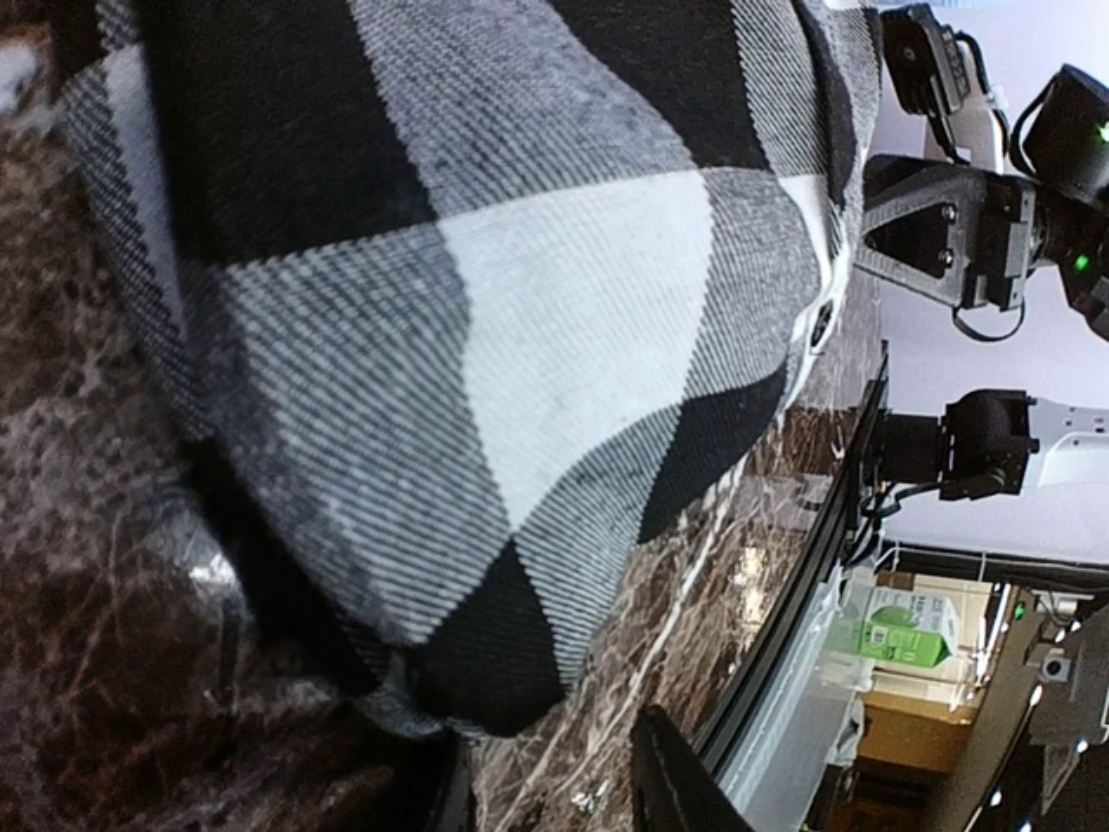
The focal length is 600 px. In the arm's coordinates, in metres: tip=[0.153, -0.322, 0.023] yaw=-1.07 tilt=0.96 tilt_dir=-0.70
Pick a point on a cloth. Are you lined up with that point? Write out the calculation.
Cloth: pixel (482, 273)
Spot straight below the gripper: (491, 706)
Error right in the picture ≈ -0.027 m
Error up in the picture ≈ 0.072 m
Picture right, in the arm's axes = (cos(yaw), sin(yaw)) = (cos(-1.07), sin(-1.07)) = (0.480, -0.877)
Picture up, in the arm's axes = (-sin(yaw), cos(yaw)) = (0.877, 0.480)
Move = error right * picture right + error up * picture up = -0.027 * (0.480, -0.877) + 0.072 * (0.877, 0.480) = (0.050, 0.058) m
Target = tip + move = (0.153, -0.322) + (0.050, 0.058) = (0.203, -0.264) m
Distance to move = sqrt(0.050^2 + 0.058^2) = 0.077 m
Lined up (within 0.02 m)? 0.077 >= 0.02, so no
